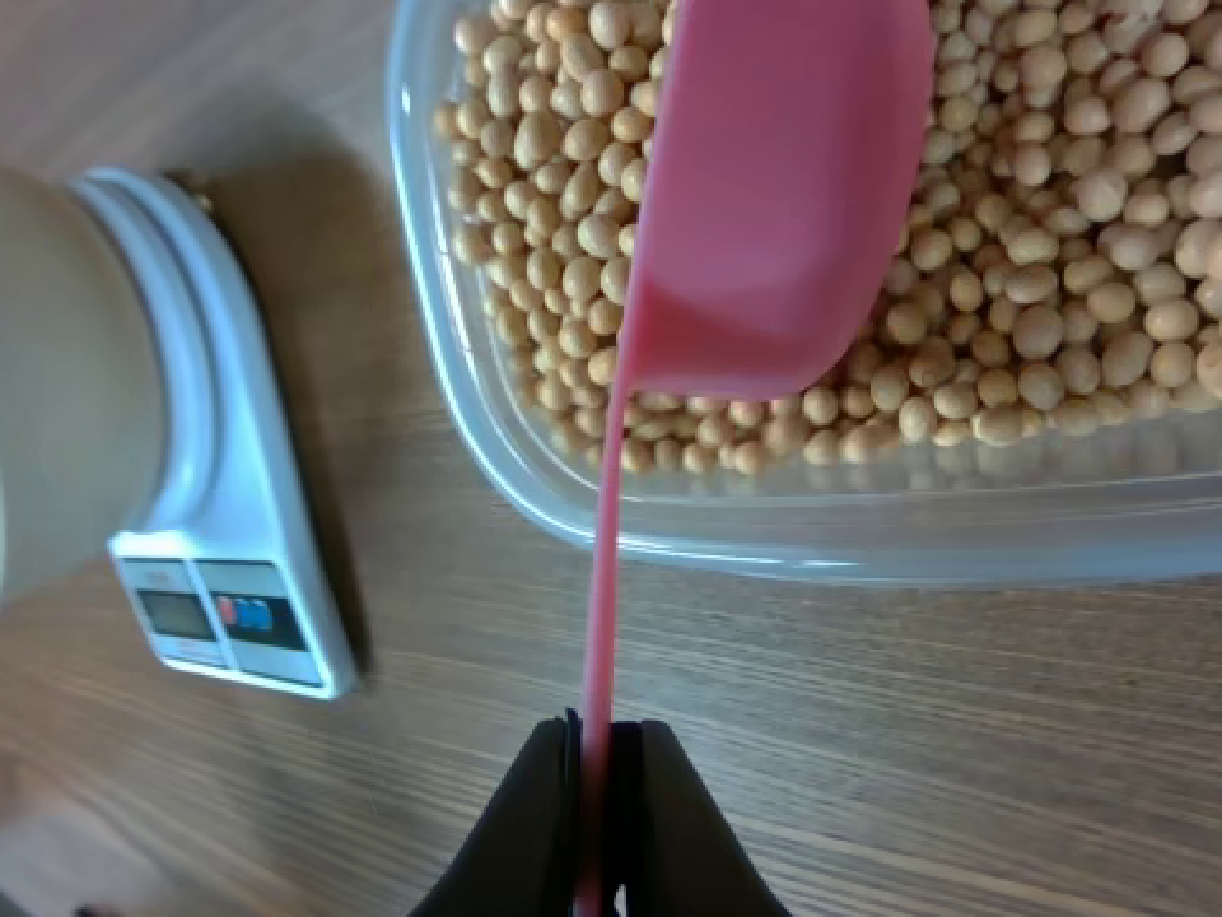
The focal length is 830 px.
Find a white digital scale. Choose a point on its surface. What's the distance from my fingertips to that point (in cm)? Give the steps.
Where the fingertips would meet: pixel (603, 760), depth: about 9.5 cm
White digital scale: pixel (215, 559), depth: about 33.7 cm
Forward = object depth - fingertip depth = 33.7 - 9.5 = 24.2 cm
Right of the fingertips: about -16.0 cm
Down from the fingertips: about 0.7 cm
Total distance = sqrt(forward^2 + right^2 + down^2) = sqrt(24.2^2 + (-16.0)^2 + 0.7^2) = 29.0 cm
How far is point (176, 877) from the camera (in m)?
0.511
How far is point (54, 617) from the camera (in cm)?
53.1
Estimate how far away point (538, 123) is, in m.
0.144
